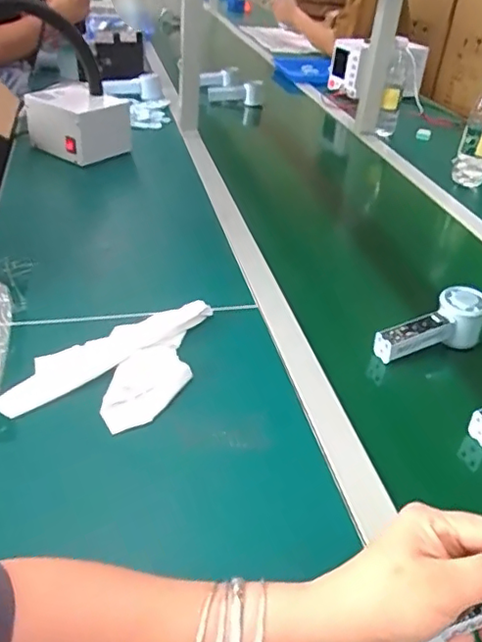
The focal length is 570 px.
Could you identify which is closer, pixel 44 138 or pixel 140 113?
pixel 44 138

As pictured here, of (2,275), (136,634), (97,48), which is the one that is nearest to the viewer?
(136,634)

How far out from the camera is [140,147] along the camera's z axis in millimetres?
1206

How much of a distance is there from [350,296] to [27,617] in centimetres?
146.3

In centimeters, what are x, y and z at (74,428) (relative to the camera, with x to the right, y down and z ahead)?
(-15.8, 10.2, 55.9)

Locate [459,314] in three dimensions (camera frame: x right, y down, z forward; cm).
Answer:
(26.6, -0.9, 69.0)

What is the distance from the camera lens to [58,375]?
23.90 inches

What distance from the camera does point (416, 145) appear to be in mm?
1443

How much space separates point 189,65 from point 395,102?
499 mm

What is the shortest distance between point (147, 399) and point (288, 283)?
1250mm

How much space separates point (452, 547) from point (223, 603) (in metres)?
0.132

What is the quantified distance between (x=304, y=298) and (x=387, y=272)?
0.911ft

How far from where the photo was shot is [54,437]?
552 mm

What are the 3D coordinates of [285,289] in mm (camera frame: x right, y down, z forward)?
(142, -101, 1813)

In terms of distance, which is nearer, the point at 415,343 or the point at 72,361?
the point at 72,361

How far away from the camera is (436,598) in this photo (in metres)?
0.303

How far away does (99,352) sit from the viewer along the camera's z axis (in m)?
0.628

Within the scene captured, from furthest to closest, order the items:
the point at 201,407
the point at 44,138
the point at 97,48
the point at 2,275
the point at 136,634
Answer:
the point at 97,48, the point at 44,138, the point at 2,275, the point at 201,407, the point at 136,634

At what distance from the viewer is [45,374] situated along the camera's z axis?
0.607 metres

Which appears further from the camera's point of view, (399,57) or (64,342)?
(399,57)

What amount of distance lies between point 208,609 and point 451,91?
2.572 metres

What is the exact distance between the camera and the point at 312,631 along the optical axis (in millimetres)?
309

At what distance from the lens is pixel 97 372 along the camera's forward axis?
2.005ft
